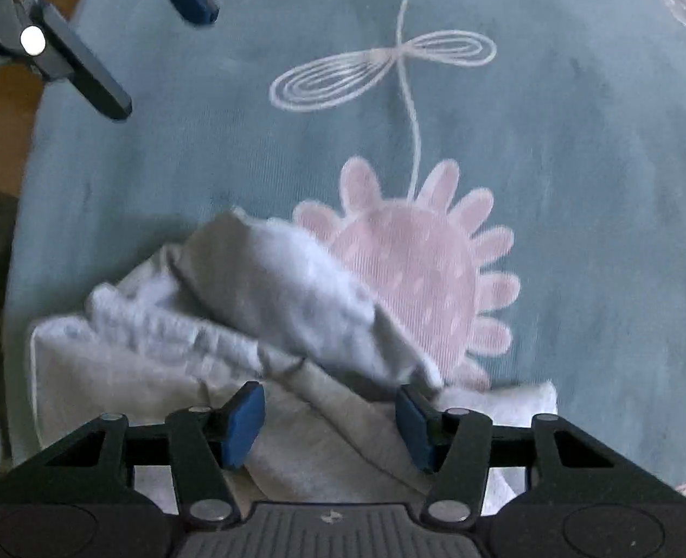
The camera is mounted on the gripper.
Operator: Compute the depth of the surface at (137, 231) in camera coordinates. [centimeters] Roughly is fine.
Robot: 20
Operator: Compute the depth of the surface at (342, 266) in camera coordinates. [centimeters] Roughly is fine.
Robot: 19
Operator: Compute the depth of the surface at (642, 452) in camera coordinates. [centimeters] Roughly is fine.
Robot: 19
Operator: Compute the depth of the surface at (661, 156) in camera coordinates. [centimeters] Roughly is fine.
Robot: 20
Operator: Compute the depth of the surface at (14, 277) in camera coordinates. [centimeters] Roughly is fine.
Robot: 19
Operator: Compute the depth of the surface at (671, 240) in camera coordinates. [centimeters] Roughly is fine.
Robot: 20
